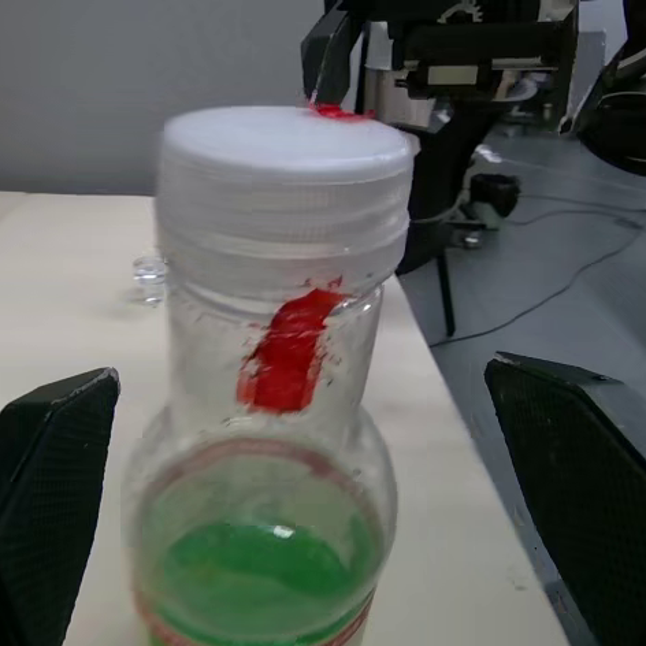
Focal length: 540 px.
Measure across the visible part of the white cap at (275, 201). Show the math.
True size ≈ 3.5 cm
Edge pixels: (156, 201), (407, 201)
Size in the image = 407 − 156 = 251 px
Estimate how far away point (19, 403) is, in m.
0.076
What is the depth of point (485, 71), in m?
0.233
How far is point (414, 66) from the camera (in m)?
0.234
